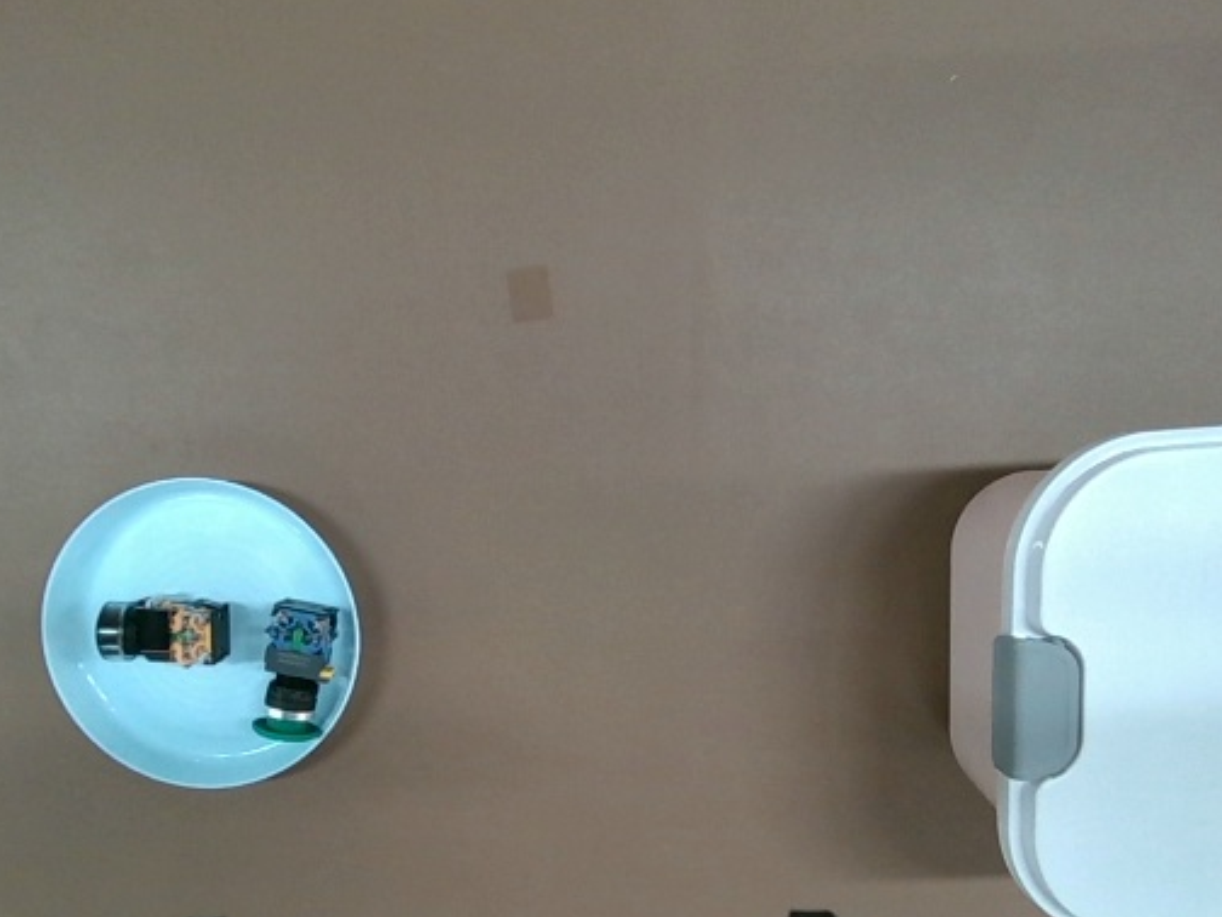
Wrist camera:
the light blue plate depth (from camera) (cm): 54.9
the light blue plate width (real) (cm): 18.3
